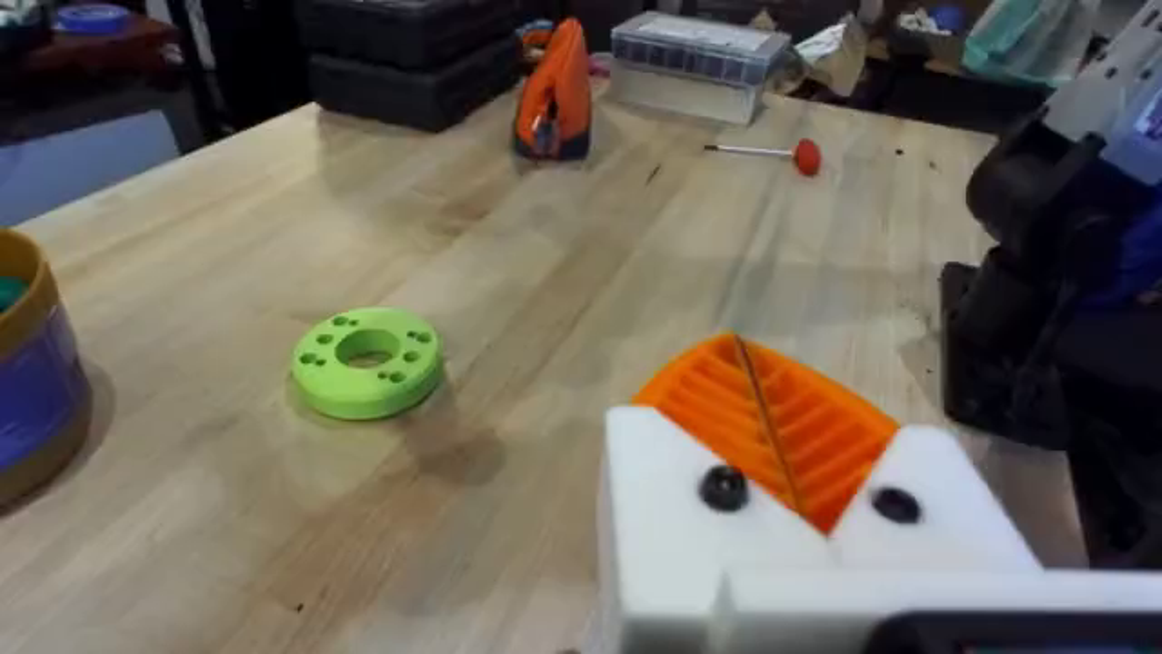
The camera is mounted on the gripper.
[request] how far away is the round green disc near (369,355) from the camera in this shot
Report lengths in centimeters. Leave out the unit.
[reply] 42.5
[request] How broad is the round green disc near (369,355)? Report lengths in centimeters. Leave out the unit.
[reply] 8.4
